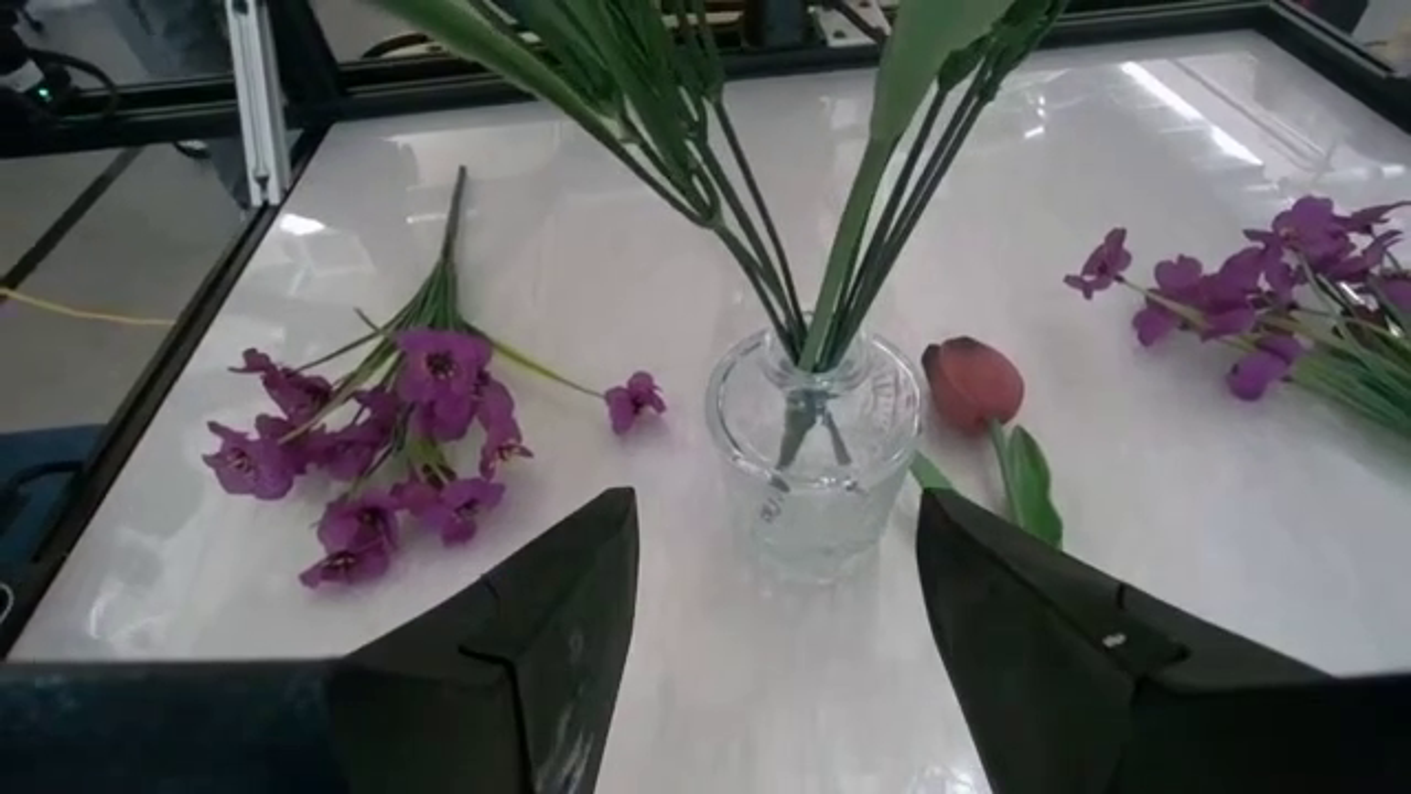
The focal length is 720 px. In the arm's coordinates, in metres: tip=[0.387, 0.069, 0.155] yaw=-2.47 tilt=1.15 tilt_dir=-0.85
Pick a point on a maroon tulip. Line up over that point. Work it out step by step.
Maroon tulip: at (977, 382)
Spot straight below the gripper: below the picture
Error right in the picture ≈ 0.086 m
Error up in the picture ≈ 0.151 m
Picture right, in the arm's axes = (cos(yaw), sin(yaw)) = (cos(-2.47), sin(-2.47)) = (-0.783, -0.622)
Picture up, in the arm's axes = (-sin(yaw), cos(yaw)) = (0.622, -0.783)
Move = error right × picture right + error up × picture up = 0.086 × (-0.783, -0.622) + 0.151 × (0.622, -0.783) = (0.027, -0.172) m
Target = tip + move = (0.387, 0.069) + (0.027, -0.172) = (0.414, -0.103) m
Distance to move = √(0.027² + (-0.172)²) = 0.174 m
Lined up before the move (within 0.02 m)? 0.174 ≥ 0.02, so no
